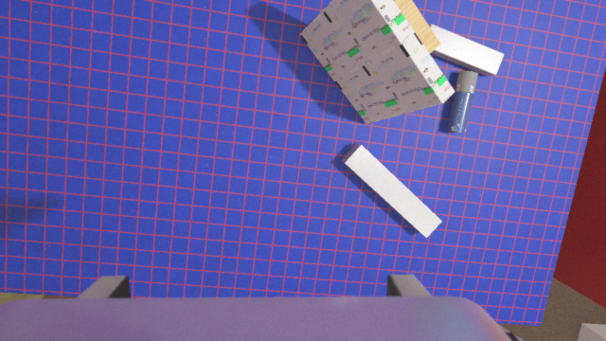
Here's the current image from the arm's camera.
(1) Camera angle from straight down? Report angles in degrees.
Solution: 12 deg.
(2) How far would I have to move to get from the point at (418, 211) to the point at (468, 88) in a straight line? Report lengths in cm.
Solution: 15.4 cm.
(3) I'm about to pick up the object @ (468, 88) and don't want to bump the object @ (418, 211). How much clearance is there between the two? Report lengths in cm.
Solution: 8.4 cm.
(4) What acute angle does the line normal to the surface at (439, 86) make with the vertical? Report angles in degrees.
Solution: 17 deg.
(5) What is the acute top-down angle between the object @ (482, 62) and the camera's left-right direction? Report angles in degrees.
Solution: 19 deg.
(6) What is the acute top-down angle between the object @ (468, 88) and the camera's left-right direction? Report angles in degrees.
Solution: 81 deg.
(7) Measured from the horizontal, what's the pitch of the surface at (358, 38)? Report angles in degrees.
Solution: 72 deg.
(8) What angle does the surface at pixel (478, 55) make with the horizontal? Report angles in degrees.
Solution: 0 deg.
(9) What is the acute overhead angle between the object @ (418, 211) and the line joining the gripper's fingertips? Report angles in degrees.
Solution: 42 deg.
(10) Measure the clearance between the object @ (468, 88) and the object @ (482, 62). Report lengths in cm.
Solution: 0.5 cm.
